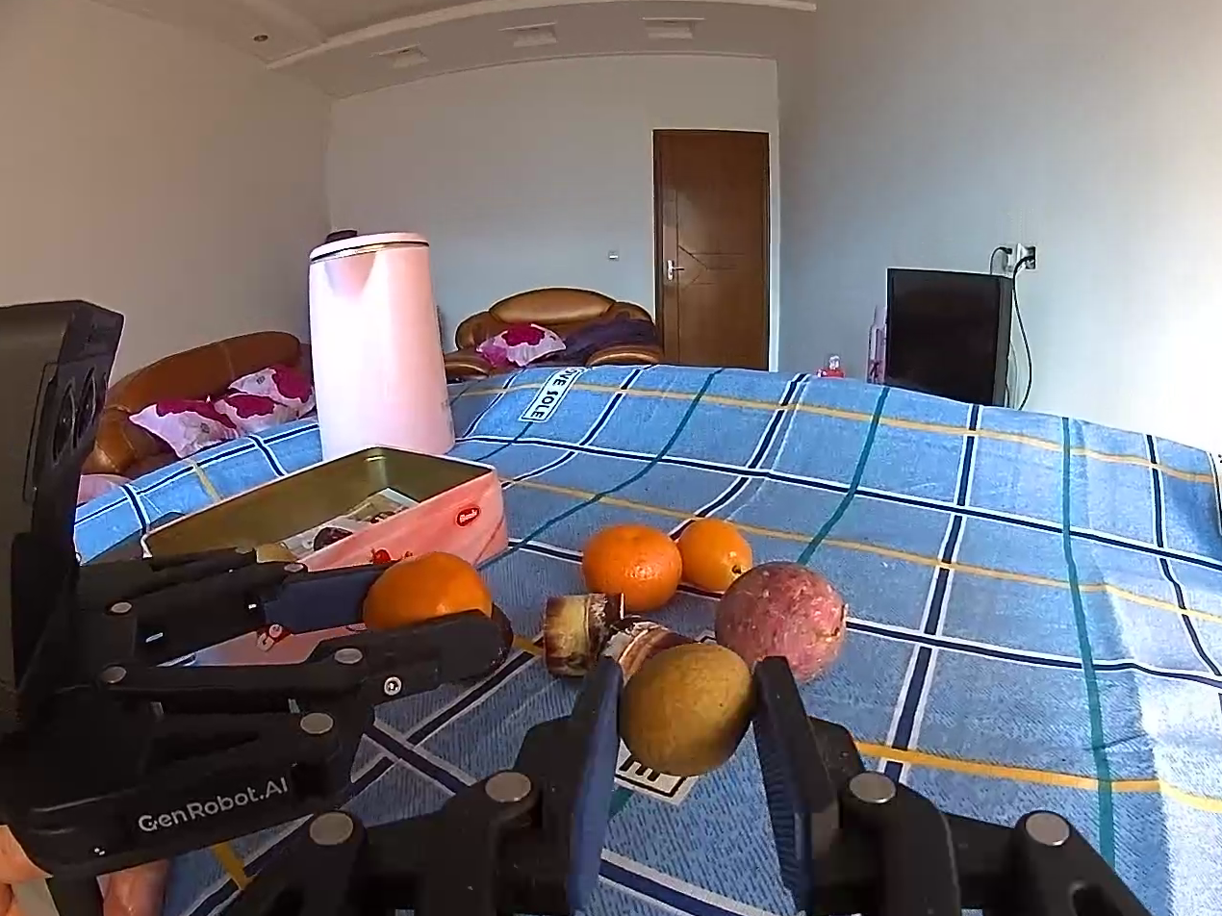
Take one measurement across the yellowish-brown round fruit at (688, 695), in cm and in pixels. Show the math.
Real size ≈ 2.7 cm
Edges: (669, 774), (702, 642)
Size in pixels = √((702 − 669)² + (774 − 642)²) = 136 px
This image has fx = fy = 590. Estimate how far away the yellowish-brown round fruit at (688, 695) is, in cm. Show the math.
Distance from the camera = focal length × real size ÷ size in pixels = 590 × 2.7 ÷ 136 = 11.7 cm
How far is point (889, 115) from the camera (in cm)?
211.1
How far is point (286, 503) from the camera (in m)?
0.342
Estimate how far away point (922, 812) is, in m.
0.069
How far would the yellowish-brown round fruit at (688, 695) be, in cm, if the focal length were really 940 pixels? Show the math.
Distance from the camera = focal length × real size ÷ size in pixels = 940 × 2.7 ÷ 136 = 18.7 cm
